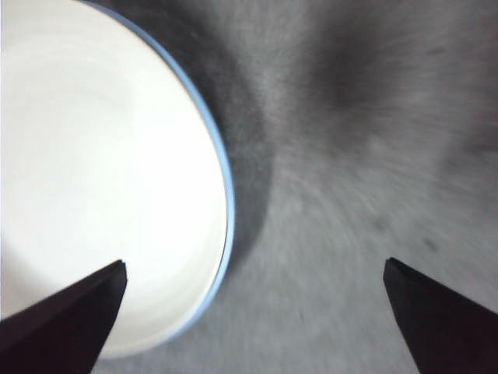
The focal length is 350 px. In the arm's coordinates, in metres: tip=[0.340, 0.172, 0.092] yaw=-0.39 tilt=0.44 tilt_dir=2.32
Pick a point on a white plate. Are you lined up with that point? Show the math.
White plate: pixel (114, 164)
Going straight down, the gripper lands at: (305, 222)
Offset right in the picture ≈ -0.108 m
Offset up in the picture ≈ 0.026 m
Picture right, in the arm's axes = (cos(yaw), sin(yaw)) = (cos(-0.39), sin(-0.39)) = (0.925, -0.380)
Picture up, in the arm's axes = (-sin(yaw), cos(yaw)) = (0.380, 0.925)
Move = offset right × picture right + offset up × picture up = -0.108 × (0.925, -0.380) + 0.026 × (0.380, 0.925) = (-0.090, 0.065) m
New position = tip + move = (0.340, 0.172) + (-0.090, 0.065) = (0.250, 0.237) m
Distance to move = √((-0.090)² + 0.065²) = 0.111 m
Lined up (within 0.02 m)? 0.111 ≥ 0.02, so no
